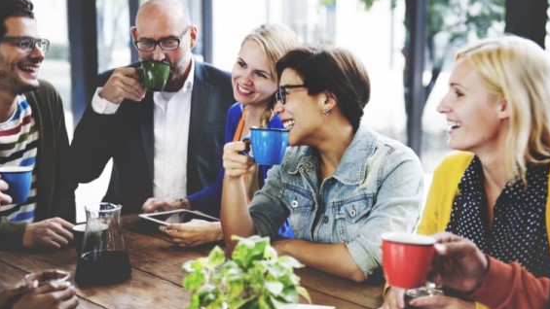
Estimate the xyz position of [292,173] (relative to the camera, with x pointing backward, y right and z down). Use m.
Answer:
(-1.96, 0.06, 0.06)

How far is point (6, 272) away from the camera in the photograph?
1682mm

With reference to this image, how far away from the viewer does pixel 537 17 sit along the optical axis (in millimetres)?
3041

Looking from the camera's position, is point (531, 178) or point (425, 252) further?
point (531, 178)

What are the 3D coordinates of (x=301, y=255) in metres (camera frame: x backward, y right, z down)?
(-1.70, 0.07, 0.28)

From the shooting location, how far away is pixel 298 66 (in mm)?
1918

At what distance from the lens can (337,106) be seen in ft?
6.31

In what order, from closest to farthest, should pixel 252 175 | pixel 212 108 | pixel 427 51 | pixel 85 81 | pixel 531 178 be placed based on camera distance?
pixel 531 178, pixel 252 175, pixel 212 108, pixel 427 51, pixel 85 81

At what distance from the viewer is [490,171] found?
5.20 ft

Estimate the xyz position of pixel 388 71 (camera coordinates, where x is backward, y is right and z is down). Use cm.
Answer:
(-436, 83, -60)

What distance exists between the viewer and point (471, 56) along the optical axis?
5.05 ft

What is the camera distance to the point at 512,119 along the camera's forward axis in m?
1.48

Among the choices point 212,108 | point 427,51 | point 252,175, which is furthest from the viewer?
point 427,51

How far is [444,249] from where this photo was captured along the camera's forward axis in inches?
44.0

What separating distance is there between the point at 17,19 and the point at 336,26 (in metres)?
2.78

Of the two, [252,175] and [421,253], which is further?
[252,175]

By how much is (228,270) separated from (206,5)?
4.40 m

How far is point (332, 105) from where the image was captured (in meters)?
1.91

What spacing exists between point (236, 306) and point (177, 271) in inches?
25.4

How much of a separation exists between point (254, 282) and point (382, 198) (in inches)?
29.8

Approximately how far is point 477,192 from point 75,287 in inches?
42.1

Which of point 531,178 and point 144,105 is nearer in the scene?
point 531,178

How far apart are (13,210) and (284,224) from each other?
43.6 inches
